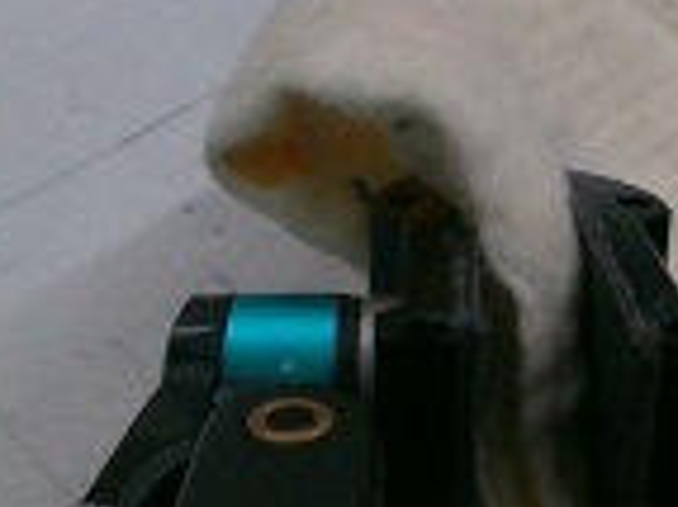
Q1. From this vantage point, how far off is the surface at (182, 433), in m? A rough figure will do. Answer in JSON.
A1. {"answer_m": 0.08}

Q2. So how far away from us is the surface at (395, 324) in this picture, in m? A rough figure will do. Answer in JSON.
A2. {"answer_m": 0.08}

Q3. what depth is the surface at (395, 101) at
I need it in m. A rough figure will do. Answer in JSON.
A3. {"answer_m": 0.10}

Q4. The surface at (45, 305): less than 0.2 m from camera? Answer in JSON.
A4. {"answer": true}

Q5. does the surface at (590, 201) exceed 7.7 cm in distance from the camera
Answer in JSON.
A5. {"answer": true}

